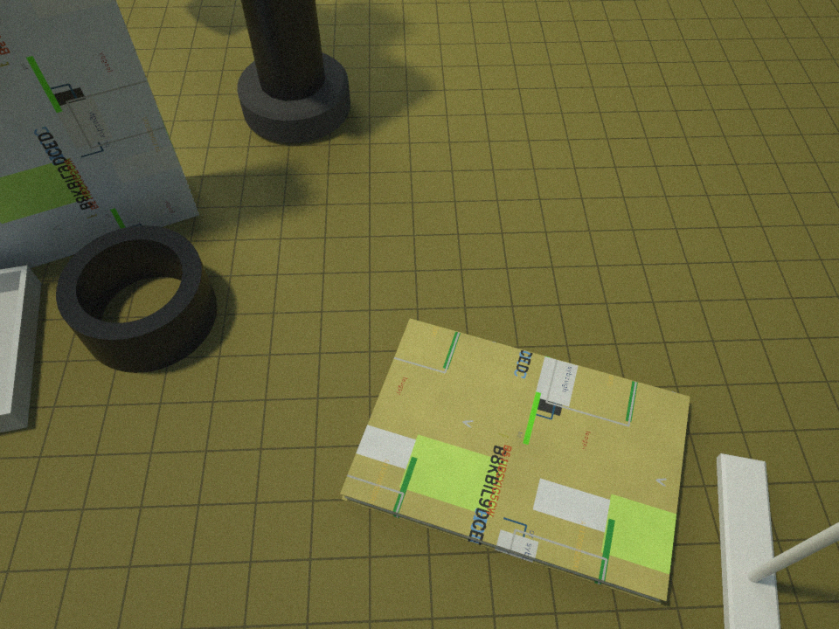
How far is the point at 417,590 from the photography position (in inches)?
16.66

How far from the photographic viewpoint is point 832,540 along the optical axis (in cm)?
33.6

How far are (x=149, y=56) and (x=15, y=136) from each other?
0.291 meters

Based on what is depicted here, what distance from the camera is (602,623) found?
0.414 m

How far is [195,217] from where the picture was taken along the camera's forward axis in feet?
1.937

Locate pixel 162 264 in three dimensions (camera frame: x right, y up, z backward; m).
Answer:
(-0.207, 0.040, -0.540)

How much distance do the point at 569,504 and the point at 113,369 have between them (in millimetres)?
346

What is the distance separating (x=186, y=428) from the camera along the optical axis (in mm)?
482

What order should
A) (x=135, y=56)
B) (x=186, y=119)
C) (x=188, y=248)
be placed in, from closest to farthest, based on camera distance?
(x=135, y=56) < (x=188, y=248) < (x=186, y=119)

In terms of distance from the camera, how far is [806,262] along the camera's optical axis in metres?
0.569

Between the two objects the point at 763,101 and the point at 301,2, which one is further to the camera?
the point at 763,101

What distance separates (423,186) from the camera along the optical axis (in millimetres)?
613

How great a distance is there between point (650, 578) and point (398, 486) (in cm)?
16.8

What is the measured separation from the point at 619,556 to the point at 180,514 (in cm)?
28.6

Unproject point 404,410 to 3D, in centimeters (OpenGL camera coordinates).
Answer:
(-1.1, -6.8, -47.8)

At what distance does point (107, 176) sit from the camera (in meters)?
0.521

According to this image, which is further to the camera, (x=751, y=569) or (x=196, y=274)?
(x=196, y=274)
